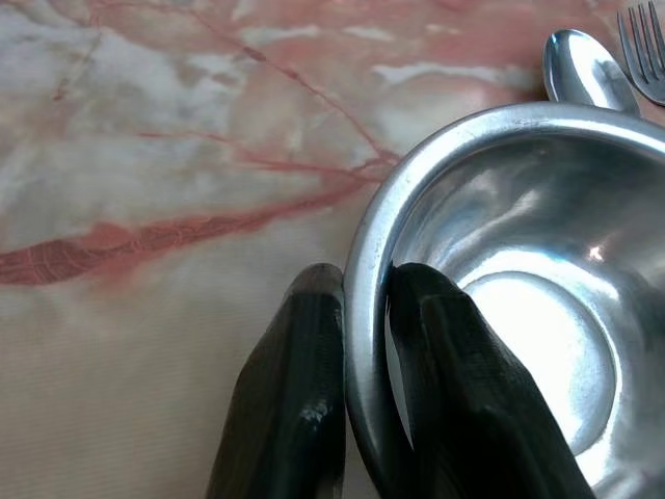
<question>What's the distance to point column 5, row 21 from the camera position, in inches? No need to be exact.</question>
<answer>Point column 5, row 21 sits about 8in away.</answer>
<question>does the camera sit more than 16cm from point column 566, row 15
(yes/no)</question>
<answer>yes</answer>
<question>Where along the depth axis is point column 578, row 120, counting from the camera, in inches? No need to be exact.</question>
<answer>Its depth is about 4in.</answer>
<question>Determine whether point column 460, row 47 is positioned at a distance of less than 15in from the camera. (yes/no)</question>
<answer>yes</answer>
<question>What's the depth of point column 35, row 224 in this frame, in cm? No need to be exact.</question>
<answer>It's 14cm away.</answer>
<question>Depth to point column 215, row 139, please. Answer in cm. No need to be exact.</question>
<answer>I'd say 17cm.</answer>
